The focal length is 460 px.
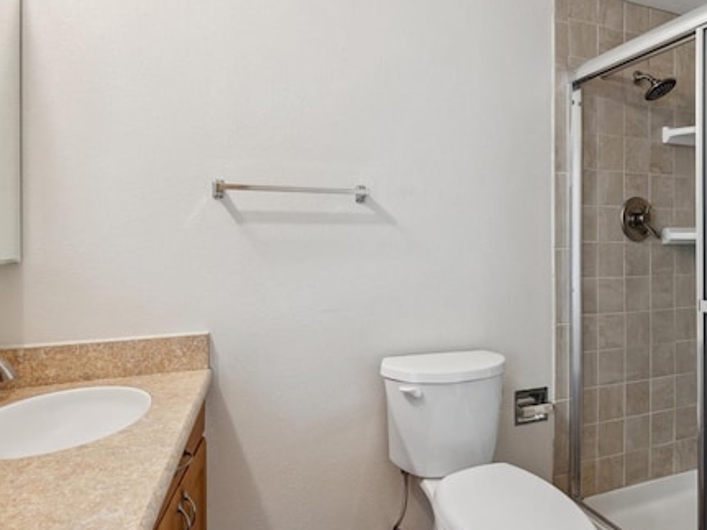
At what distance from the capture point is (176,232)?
146cm

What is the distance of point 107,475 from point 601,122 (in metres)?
2.00

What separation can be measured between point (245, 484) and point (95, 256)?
83cm

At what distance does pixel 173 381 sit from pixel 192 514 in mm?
349

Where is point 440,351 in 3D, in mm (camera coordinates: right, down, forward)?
(324, 314, 1661)

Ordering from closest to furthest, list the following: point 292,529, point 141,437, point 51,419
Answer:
point 141,437 < point 51,419 < point 292,529

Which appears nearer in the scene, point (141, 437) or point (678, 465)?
point (141, 437)

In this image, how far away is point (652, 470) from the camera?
1.95 meters

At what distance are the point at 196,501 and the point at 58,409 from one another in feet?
1.38

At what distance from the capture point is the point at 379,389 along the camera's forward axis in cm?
162

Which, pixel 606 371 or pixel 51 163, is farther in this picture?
pixel 606 371

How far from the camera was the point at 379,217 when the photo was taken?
1.60m

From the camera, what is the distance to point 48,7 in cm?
135

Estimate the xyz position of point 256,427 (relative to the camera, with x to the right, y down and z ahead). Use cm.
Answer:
(-30, 52, 154)

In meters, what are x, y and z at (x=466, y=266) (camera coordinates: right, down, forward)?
(0.43, 0.00, 1.69)

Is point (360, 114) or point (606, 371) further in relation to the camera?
point (606, 371)

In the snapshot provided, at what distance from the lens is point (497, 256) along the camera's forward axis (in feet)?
5.66

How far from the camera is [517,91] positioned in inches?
67.9

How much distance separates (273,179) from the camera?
59.7 inches

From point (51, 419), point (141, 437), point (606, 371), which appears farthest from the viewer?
point (606, 371)

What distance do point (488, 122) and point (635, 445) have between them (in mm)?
1533

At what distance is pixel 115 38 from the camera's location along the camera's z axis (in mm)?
1391

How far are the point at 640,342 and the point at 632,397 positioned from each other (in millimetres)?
244
